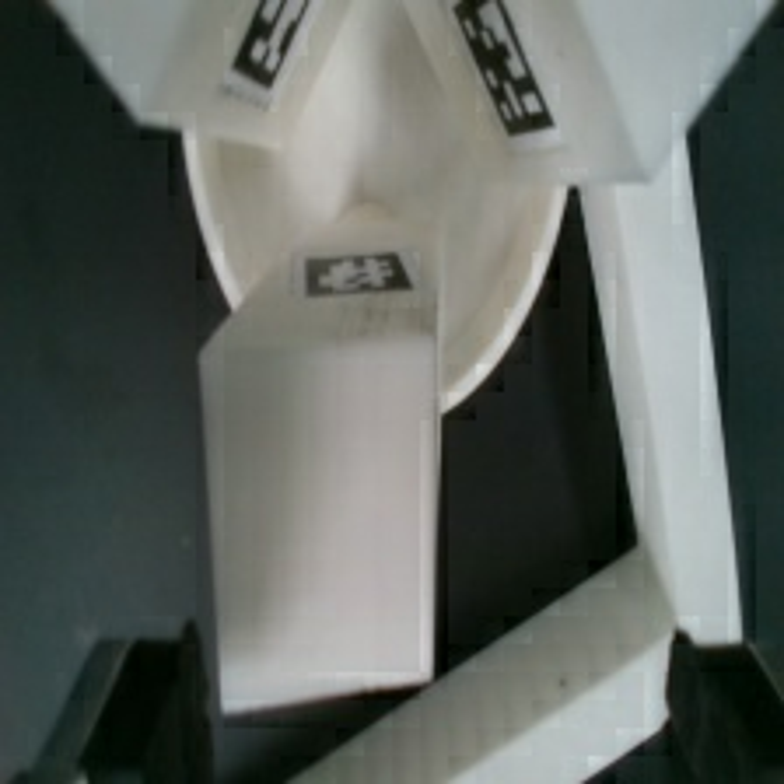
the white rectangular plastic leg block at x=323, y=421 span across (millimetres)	34
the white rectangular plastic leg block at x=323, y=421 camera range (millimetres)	84
